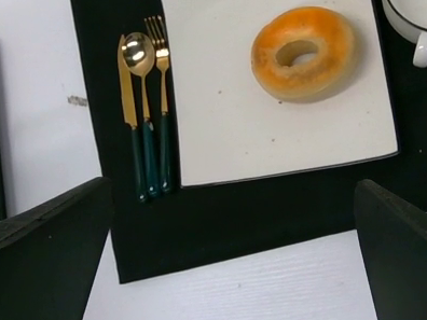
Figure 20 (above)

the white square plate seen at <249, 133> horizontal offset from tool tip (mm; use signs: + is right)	6
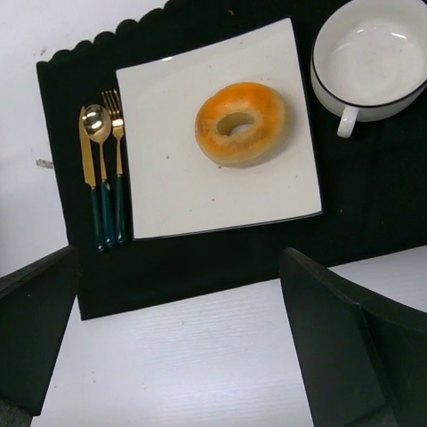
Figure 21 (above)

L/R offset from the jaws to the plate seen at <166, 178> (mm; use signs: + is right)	-25
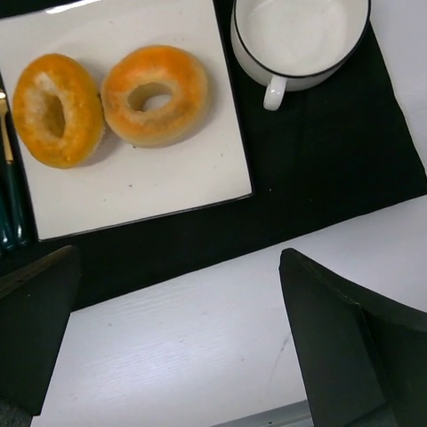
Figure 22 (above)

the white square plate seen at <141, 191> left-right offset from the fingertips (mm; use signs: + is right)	-44
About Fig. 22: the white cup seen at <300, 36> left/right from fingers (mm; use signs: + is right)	101
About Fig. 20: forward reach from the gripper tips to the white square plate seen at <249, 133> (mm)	188
